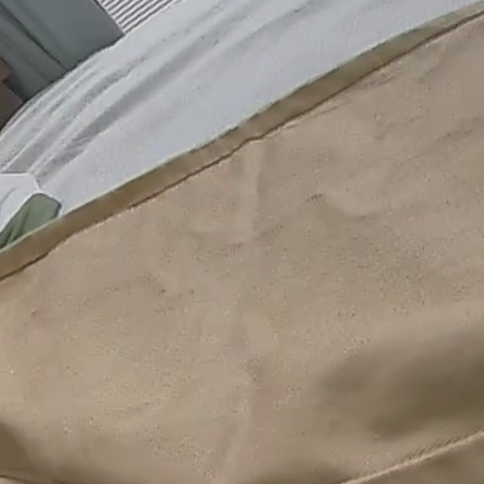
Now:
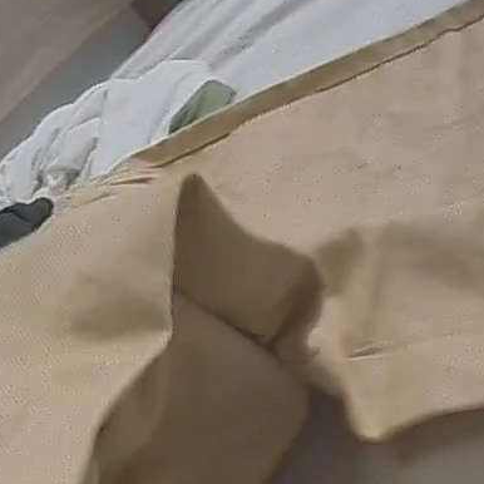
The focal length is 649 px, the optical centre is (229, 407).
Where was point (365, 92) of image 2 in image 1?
[173, 207]
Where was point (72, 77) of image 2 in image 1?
out of view
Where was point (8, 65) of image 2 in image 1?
out of view
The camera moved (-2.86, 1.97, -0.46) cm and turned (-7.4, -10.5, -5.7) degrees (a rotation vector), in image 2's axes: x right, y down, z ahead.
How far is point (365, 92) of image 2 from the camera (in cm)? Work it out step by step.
Same point in image 1: (173, 207)
Lens distortion: too large to triangulate
Depth: about 31.4 cm
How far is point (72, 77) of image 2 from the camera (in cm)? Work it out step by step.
Same point in image 1: out of view, so can't triangulate
Depth: about 114.1 cm
